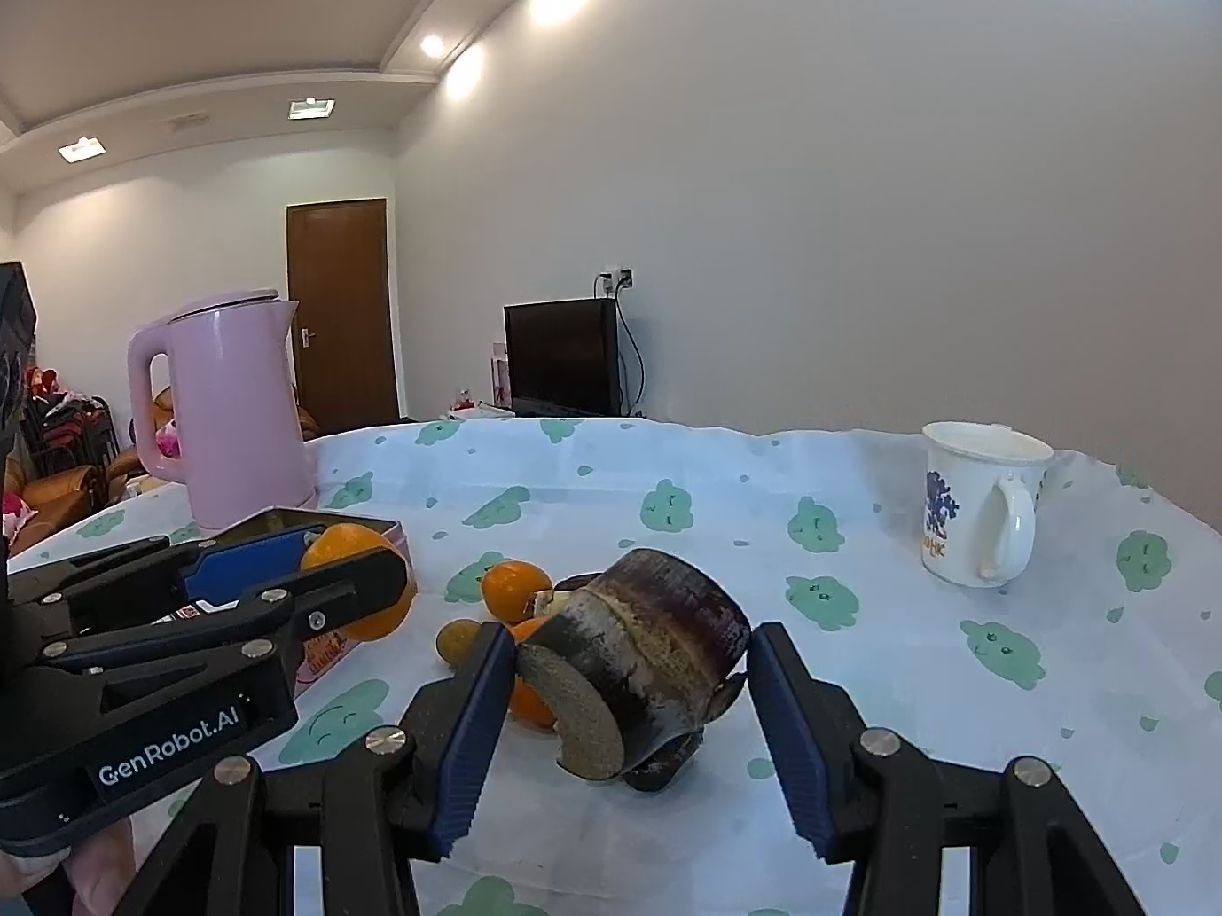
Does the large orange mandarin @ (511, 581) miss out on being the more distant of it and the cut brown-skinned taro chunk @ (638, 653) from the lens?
no

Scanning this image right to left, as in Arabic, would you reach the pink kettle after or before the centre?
after

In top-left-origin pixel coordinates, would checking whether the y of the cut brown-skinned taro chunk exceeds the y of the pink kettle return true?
yes

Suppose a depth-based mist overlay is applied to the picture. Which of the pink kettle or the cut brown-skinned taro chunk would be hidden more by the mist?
the pink kettle

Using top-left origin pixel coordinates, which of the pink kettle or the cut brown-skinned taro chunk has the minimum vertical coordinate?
the pink kettle

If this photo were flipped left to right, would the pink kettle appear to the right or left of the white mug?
right

